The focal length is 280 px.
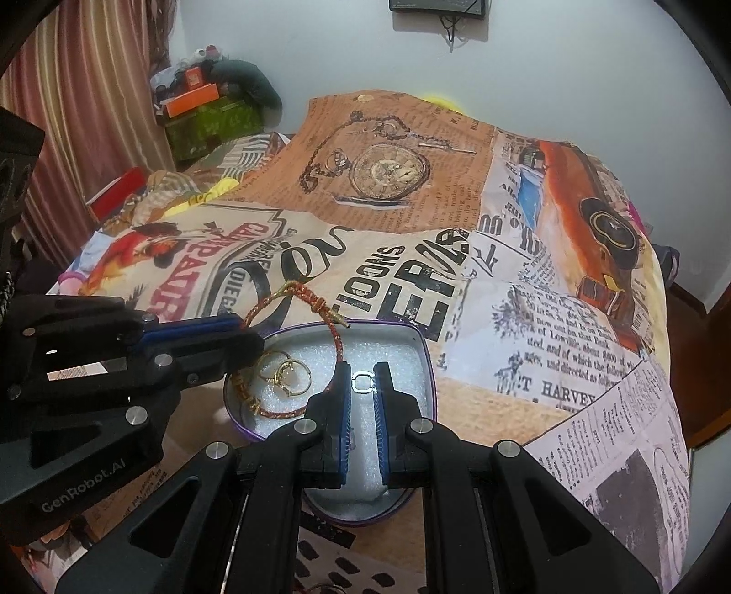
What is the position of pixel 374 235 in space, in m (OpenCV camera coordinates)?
(0.018, -0.066, 0.270)

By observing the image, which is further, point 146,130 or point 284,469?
point 146,130

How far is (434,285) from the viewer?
18.4cm

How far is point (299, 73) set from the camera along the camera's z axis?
1111 millimetres

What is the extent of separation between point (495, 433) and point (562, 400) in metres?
0.054

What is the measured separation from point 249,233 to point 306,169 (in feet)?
0.609

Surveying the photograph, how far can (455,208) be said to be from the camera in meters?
0.348

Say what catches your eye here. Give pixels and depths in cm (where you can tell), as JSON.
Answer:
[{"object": "bed", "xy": [571, 320], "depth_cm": 16.9}, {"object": "small silver ring", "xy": [363, 380]}, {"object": "purple-rimmed heart-shaped tin", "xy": [422, 360], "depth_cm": 13.1}]

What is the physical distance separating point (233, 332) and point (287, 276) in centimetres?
12.7

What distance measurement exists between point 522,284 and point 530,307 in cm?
2.5

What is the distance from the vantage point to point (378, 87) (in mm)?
1055

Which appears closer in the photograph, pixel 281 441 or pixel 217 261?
pixel 281 441

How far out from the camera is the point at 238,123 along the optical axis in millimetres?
1243

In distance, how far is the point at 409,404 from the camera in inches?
3.55

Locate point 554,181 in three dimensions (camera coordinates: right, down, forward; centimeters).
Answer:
(39.7, -24.3, 42.3)

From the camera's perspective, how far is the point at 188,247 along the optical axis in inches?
9.49

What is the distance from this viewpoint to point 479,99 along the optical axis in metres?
0.910

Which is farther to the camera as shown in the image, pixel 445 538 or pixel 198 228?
pixel 198 228
